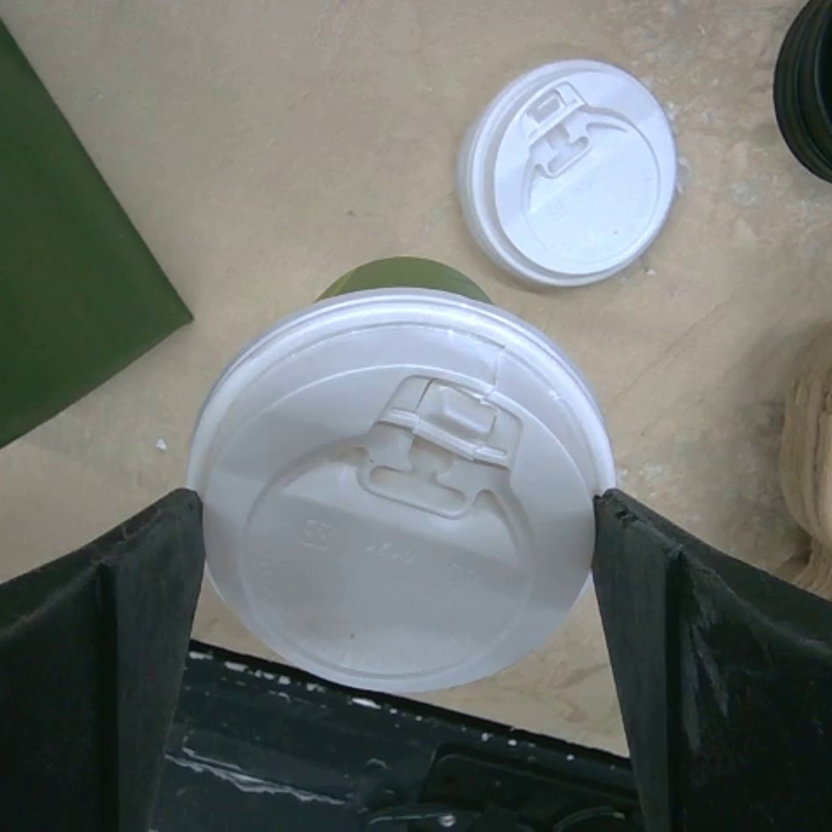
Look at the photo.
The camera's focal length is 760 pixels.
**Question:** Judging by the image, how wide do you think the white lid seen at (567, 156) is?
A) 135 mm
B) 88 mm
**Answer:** B

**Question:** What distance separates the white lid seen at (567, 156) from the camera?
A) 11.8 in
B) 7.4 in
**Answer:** A

